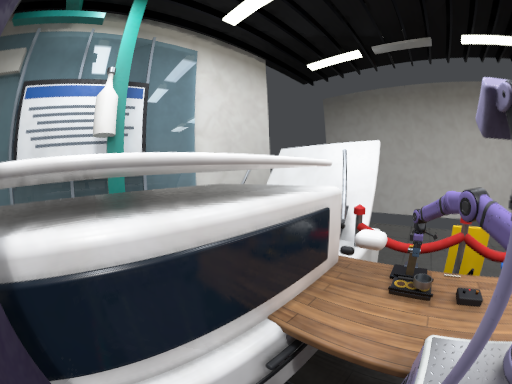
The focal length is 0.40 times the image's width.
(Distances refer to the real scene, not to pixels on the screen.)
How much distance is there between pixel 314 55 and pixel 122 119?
4.230m

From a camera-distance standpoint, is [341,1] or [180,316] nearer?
[180,316]

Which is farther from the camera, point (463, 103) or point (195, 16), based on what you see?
point (463, 103)

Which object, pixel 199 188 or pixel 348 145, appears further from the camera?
pixel 348 145

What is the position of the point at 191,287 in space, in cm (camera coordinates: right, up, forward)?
(-18.2, -27.0, 51.7)

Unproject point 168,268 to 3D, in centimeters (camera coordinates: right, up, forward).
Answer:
(-22.5, -19.7, 47.0)

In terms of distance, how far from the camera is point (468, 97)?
328.5 cm

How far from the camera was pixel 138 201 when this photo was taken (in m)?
0.814

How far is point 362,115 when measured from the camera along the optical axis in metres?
6.129

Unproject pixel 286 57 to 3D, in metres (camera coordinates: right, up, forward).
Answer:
(0.713, 3.142, 4.046)

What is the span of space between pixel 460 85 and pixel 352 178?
6.280 meters

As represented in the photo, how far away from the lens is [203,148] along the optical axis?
318.3cm

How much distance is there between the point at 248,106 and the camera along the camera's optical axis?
3808 mm

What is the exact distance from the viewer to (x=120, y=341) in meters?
0.353

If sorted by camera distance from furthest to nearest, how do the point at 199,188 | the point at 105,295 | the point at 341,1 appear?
the point at 341,1 → the point at 199,188 → the point at 105,295

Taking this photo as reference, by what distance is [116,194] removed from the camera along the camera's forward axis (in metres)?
1.272

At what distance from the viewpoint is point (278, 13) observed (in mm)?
2504

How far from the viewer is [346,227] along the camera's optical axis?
5.827 feet

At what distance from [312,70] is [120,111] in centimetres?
430.1

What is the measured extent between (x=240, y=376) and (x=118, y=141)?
2.131m

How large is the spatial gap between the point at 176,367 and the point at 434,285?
128.8 cm

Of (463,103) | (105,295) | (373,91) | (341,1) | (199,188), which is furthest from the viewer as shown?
(373,91)

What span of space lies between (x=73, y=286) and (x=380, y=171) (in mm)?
7299
